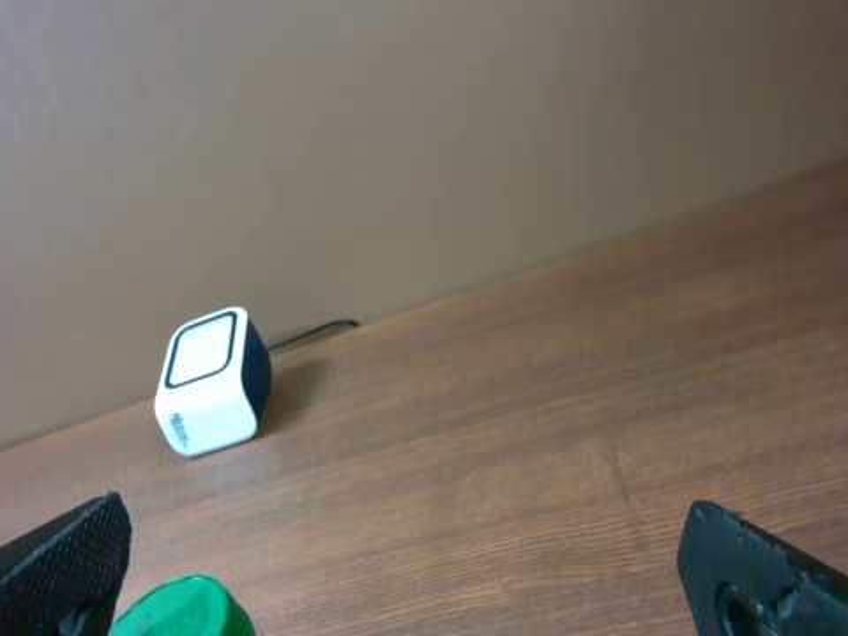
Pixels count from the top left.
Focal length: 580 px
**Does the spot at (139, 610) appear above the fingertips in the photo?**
No.

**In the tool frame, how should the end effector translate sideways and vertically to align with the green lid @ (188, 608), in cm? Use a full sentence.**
It's 9.0 cm to the left and 13.6 cm down in the gripper's frame.

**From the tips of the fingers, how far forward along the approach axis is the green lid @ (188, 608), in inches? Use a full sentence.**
The forward distance from the fingertips along the gripper's pointing direction to the green lid @ (188, 608) is 3.6 in.

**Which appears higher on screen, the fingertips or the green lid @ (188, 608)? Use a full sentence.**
The fingertips are higher in the frame.

